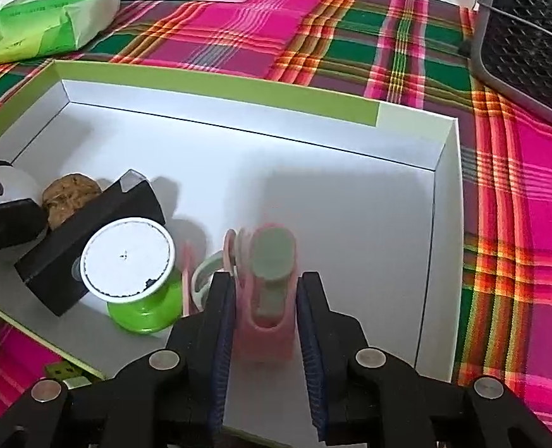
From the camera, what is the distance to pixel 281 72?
25.1 centimetres

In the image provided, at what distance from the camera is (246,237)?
157 millimetres

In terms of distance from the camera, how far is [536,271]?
15.2 cm

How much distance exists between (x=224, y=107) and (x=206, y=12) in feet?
0.60

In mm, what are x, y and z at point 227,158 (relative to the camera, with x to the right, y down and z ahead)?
(-24, -33, 196)

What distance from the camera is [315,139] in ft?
0.64

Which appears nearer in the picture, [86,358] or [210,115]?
[86,358]

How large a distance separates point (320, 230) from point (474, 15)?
13.38 inches

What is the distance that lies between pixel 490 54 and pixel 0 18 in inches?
17.14

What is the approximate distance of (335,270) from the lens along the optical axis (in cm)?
15.7

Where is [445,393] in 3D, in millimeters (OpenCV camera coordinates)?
(36, 37, 72)

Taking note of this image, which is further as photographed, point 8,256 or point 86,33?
point 86,33

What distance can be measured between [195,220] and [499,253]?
142mm

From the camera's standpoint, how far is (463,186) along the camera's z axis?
18.6 cm

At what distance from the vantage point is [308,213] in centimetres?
17.4

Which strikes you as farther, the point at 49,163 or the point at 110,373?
the point at 49,163

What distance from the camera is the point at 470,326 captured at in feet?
0.46

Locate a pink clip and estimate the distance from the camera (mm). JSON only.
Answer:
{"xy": [265, 301], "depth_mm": 127}
